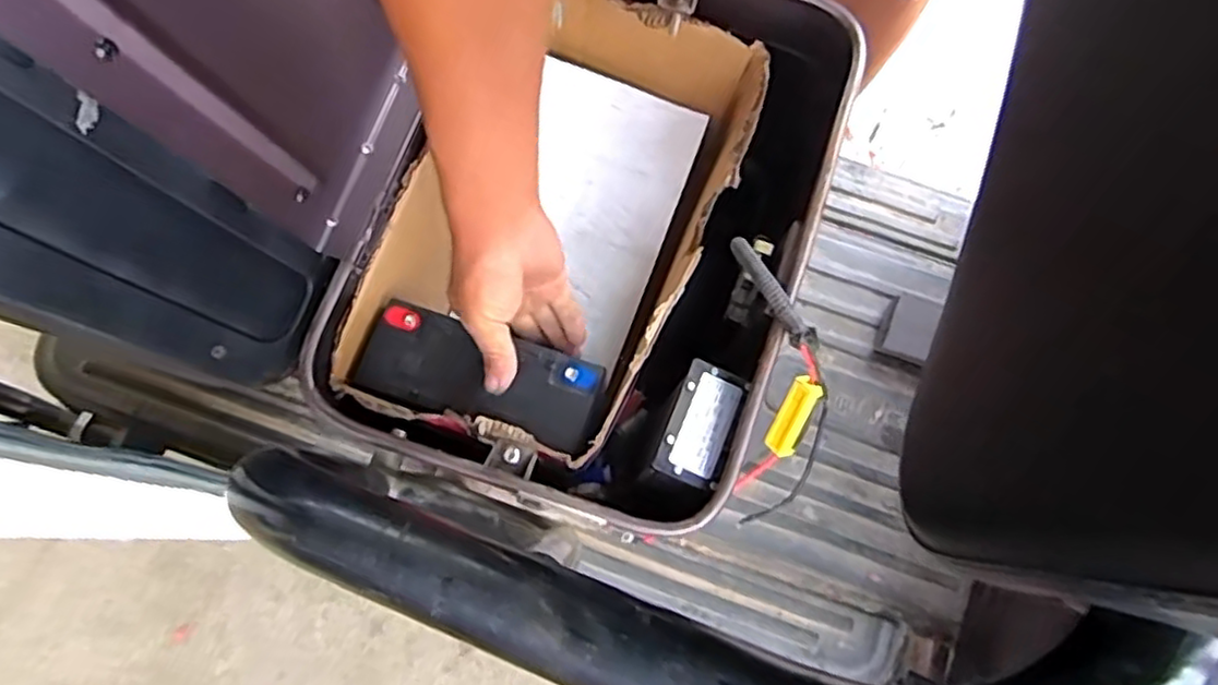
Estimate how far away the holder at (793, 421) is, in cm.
56.7
